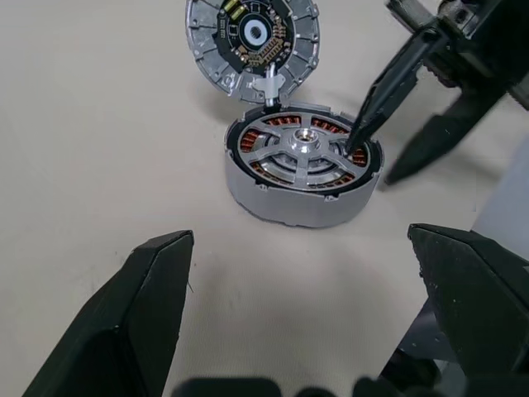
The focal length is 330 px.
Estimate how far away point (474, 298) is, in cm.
7.3
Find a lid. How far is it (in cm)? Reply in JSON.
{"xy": [240, 39], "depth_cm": 19.2}
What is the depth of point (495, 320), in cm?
6.7
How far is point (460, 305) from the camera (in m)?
0.08
